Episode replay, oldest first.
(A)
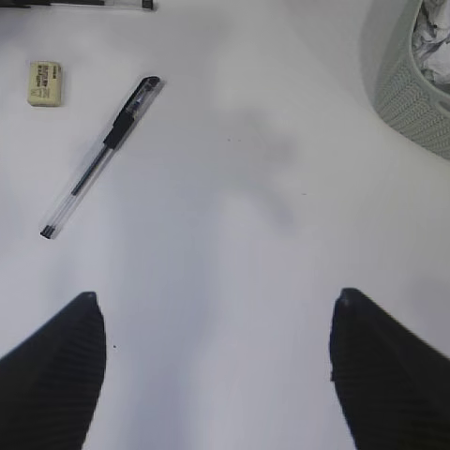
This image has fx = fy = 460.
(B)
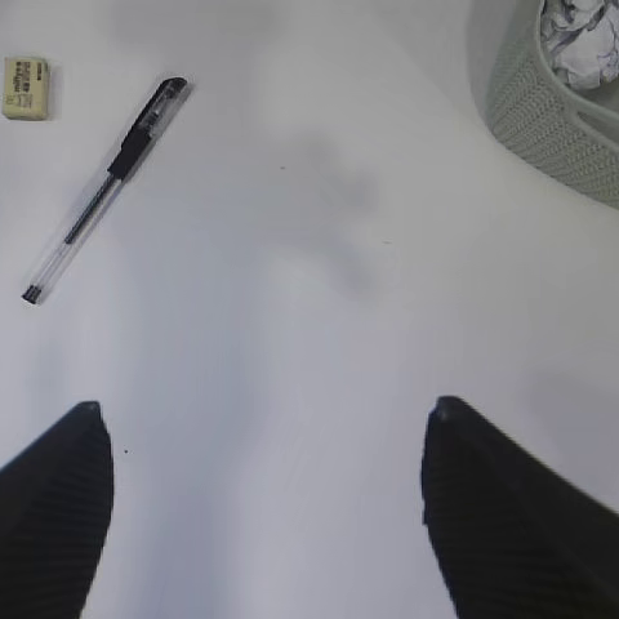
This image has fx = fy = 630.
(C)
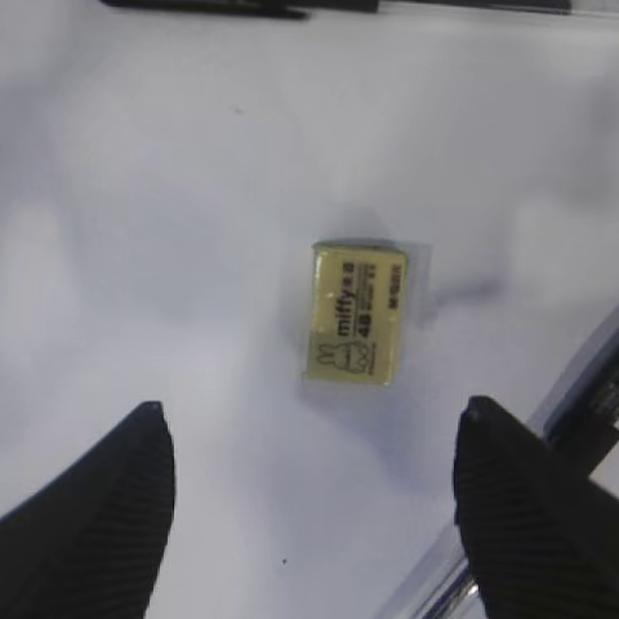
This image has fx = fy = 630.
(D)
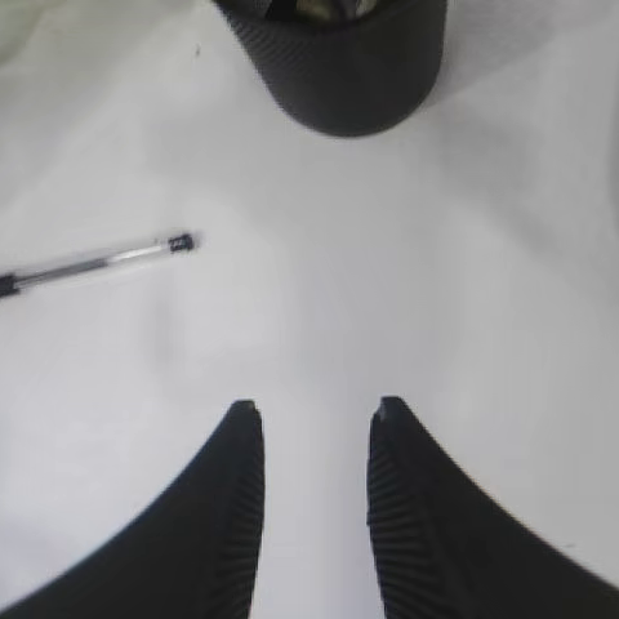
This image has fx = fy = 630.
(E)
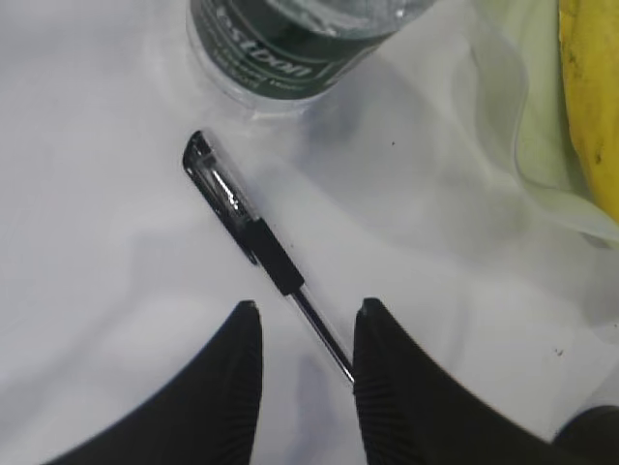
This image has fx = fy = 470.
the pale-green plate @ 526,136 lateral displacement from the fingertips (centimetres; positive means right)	11
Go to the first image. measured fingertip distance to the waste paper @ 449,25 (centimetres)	32
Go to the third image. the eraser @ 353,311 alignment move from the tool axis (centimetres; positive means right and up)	[1, 1]
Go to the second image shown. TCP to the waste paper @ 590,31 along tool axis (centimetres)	26
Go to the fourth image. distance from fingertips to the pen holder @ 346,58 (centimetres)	11
